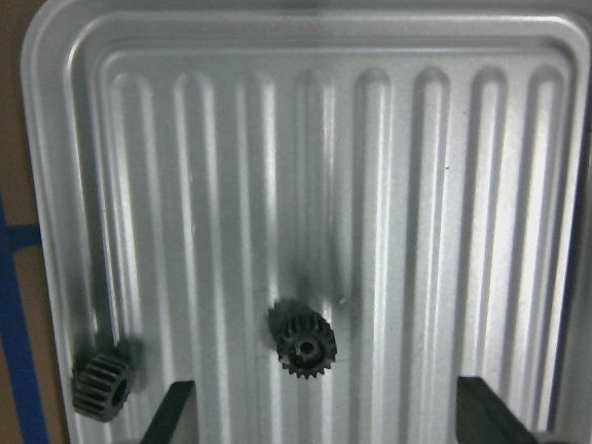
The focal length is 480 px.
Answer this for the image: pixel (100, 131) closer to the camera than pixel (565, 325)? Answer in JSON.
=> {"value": true}
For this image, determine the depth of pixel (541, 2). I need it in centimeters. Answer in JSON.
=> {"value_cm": 16.1}
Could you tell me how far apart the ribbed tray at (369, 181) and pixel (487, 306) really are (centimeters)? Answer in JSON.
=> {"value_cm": 6.9}
